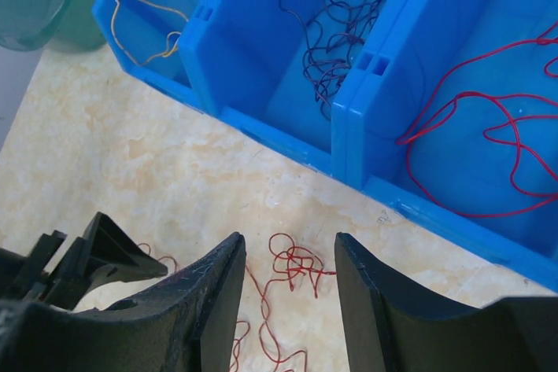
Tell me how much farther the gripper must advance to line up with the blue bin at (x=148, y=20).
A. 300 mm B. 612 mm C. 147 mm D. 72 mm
A. 300 mm
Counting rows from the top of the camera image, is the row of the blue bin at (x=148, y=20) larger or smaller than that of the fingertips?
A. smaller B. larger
A. smaller
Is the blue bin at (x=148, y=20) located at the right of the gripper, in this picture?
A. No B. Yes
A. No
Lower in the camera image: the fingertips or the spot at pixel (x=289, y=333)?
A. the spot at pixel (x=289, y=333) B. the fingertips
A. the spot at pixel (x=289, y=333)
